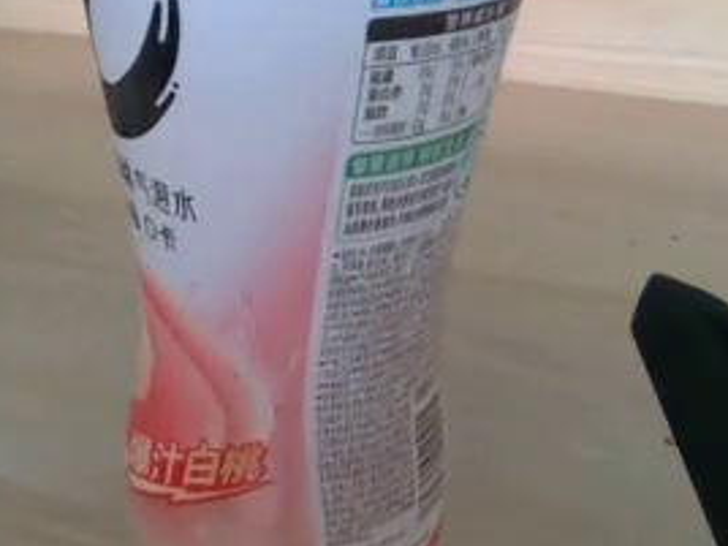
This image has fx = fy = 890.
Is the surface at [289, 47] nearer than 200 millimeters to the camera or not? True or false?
true
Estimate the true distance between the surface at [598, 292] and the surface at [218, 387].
approx 212 millimeters
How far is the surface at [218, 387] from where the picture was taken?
140 millimeters or so.
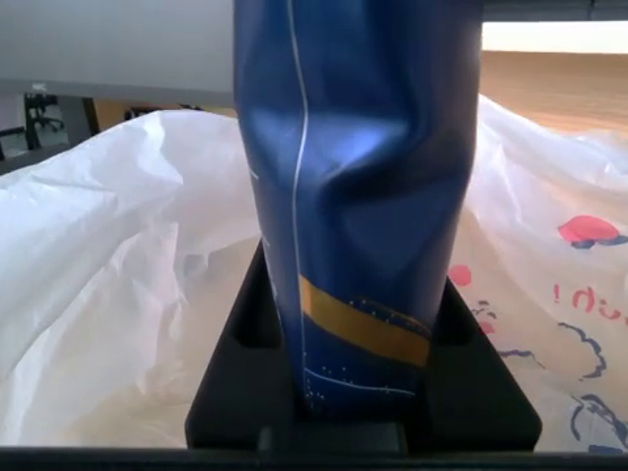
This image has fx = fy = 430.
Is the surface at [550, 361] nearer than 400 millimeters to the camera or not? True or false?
true
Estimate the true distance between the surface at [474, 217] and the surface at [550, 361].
approx 89 millimeters
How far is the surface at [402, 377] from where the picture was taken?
67 millimeters or so.
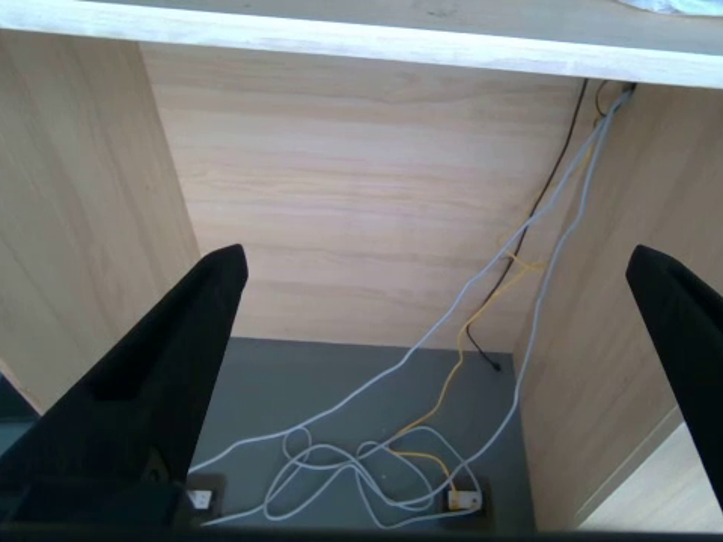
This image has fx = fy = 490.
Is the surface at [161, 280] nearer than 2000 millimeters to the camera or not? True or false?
true
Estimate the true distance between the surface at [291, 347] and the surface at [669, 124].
approx 940 millimeters
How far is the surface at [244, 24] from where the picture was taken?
276 millimeters or so.
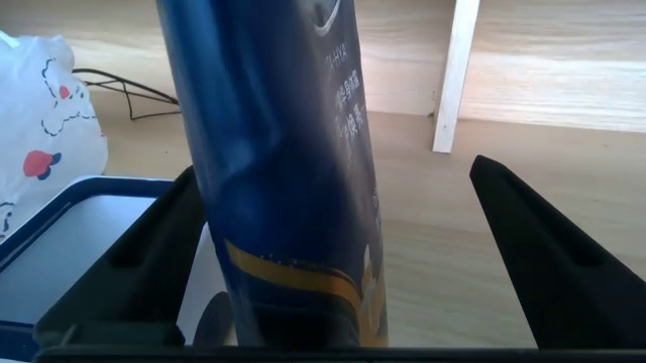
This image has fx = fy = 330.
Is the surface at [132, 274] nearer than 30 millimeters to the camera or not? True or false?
false
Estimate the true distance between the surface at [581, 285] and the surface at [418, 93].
approx 367 millimeters
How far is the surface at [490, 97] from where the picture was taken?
369 millimeters or so.
